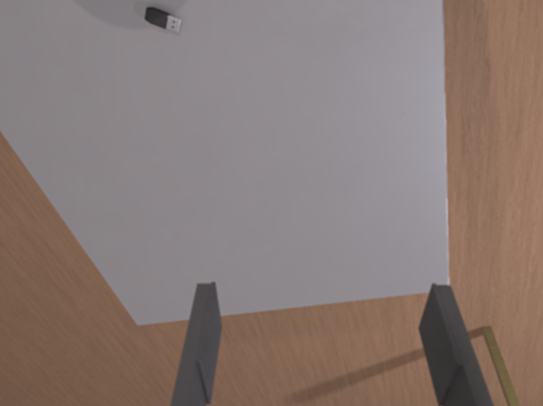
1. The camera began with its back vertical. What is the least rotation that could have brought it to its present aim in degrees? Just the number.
53
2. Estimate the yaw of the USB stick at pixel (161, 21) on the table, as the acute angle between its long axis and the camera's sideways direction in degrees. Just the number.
19
